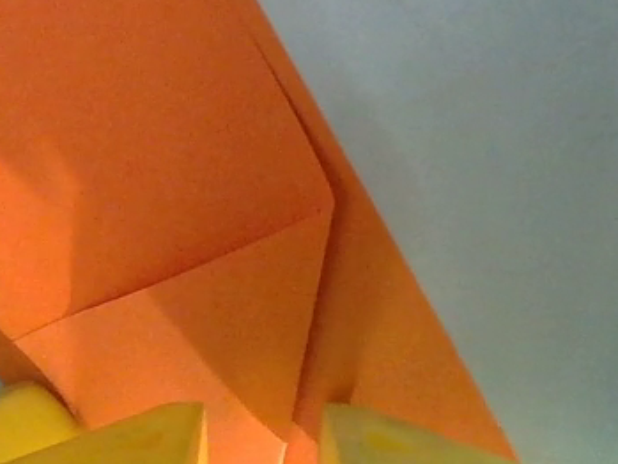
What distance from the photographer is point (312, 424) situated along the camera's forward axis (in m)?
0.098

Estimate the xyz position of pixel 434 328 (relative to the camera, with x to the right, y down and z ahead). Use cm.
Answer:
(1.4, 1.1, 7.9)

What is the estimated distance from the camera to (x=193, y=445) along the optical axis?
8.3cm

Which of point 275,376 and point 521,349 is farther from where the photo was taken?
point 275,376

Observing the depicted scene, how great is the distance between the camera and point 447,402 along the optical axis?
8.3 cm

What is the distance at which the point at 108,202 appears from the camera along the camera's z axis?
0.096 m

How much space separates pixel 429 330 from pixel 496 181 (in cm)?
2.1

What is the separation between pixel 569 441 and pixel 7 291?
0.306ft

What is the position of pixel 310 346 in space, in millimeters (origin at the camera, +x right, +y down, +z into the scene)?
(0, 15, 91)

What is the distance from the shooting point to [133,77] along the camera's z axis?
8.2cm

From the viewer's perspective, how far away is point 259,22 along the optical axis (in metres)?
0.069

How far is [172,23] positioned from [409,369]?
0.048 meters

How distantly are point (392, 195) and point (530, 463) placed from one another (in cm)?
3.5

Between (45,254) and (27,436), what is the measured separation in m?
0.035

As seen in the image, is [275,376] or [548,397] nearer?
[548,397]

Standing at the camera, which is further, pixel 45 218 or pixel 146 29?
pixel 45 218

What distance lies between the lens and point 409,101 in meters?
0.066

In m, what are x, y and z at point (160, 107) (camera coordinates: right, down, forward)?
(-0.018, -0.015, 0.082)

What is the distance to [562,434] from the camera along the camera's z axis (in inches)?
3.04

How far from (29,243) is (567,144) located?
0.085 meters

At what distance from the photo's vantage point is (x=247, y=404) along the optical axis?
0.337ft
